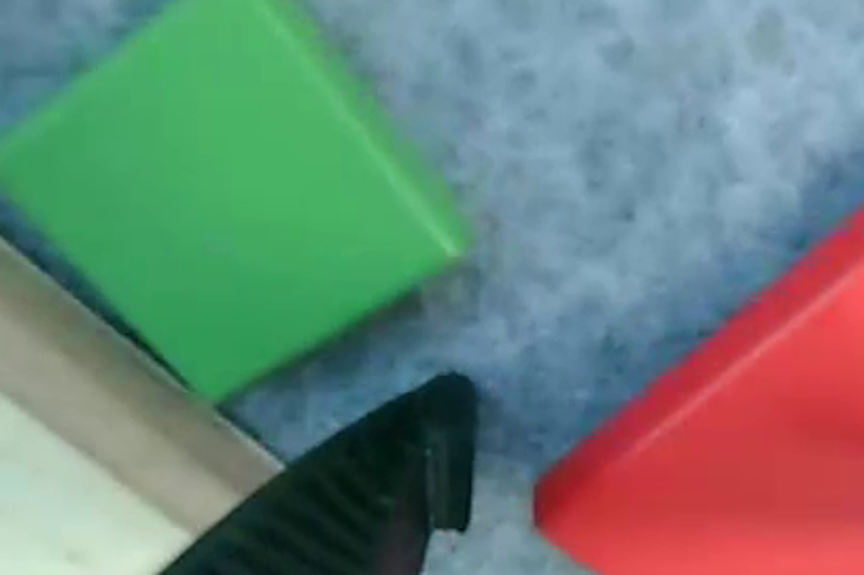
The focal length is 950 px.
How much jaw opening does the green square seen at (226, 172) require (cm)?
3.5 cm.
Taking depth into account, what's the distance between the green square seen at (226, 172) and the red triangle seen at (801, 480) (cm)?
7.0 cm.
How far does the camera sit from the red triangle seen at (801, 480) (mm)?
107 mm.
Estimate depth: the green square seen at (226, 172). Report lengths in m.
0.092 m.
